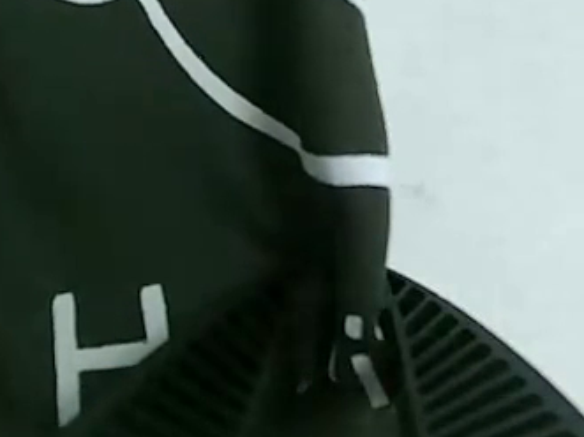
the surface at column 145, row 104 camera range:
14 cm
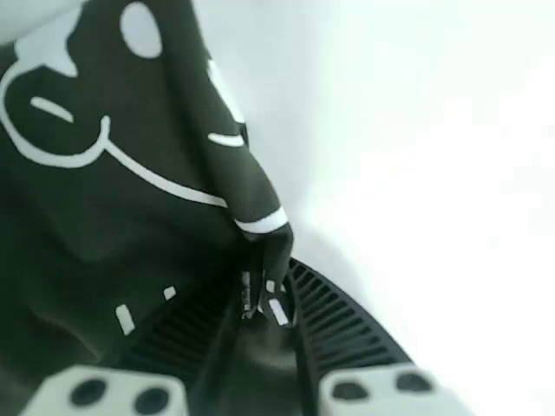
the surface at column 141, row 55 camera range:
11 cm
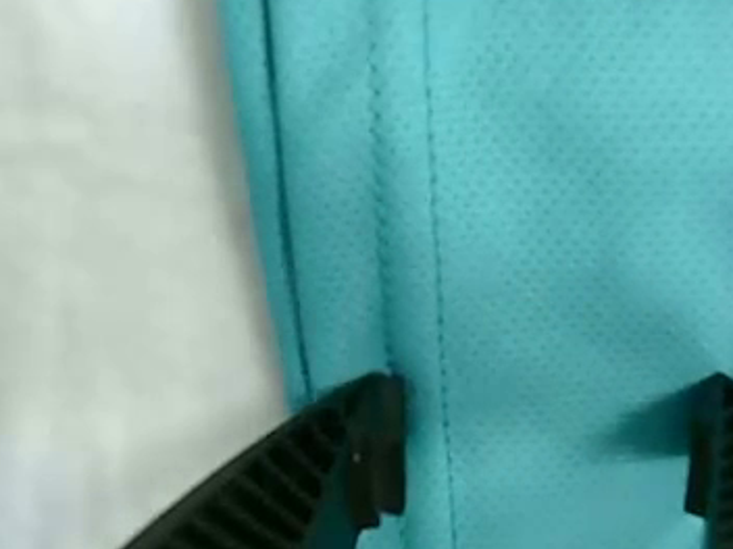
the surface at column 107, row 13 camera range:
12 cm
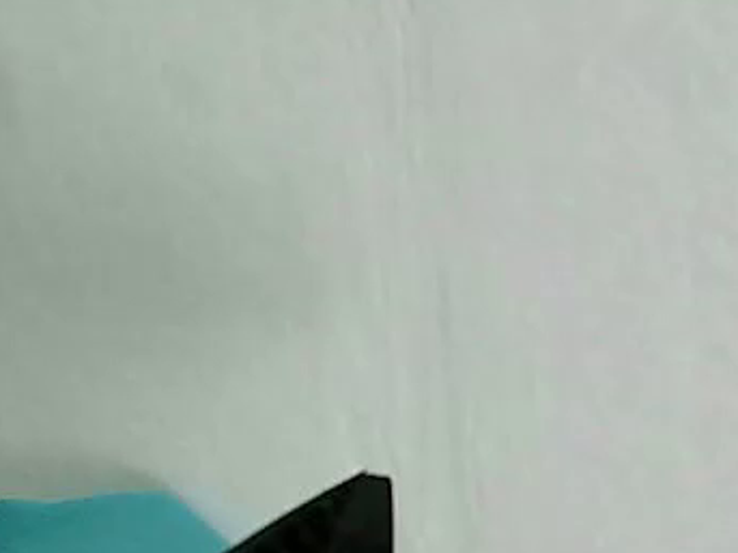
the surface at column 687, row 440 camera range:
24 cm
